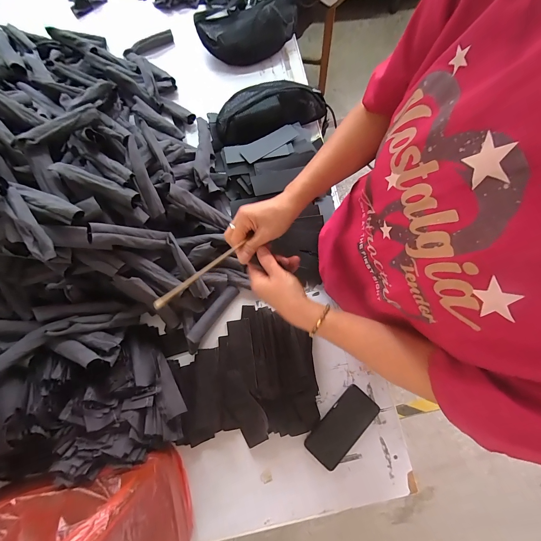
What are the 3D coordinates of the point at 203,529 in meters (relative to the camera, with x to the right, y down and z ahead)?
(-0.130, 0.504, 0.543)

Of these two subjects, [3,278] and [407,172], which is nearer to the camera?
[407,172]

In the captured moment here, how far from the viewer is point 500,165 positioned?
0.195 m

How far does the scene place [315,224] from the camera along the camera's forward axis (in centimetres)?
65.4

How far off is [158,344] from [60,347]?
0.177 metres

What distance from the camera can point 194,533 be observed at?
0.542 meters

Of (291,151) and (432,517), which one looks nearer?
(291,151)

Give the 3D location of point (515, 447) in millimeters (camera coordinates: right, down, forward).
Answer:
(231, 167, 263)

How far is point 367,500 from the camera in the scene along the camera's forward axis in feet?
1.865

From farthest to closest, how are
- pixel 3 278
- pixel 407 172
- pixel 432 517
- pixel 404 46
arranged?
1. pixel 432 517
2. pixel 3 278
3. pixel 404 46
4. pixel 407 172

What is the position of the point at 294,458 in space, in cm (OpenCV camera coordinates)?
(5.1, 40.2, 59.6)

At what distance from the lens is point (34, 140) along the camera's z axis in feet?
1.594

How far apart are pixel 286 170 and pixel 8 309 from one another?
24.50 inches

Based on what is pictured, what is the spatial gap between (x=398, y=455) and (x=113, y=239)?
0.710 m

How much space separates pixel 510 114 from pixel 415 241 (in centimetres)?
11.4

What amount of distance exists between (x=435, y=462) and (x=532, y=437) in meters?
1.406

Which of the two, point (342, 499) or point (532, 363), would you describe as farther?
point (342, 499)

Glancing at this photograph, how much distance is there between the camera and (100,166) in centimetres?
51.0

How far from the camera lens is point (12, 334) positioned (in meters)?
0.523

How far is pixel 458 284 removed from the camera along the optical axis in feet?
0.781

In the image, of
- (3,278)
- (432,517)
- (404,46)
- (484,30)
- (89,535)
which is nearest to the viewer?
(484,30)

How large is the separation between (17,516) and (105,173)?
57.1 centimetres

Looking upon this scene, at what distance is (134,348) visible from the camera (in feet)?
1.912
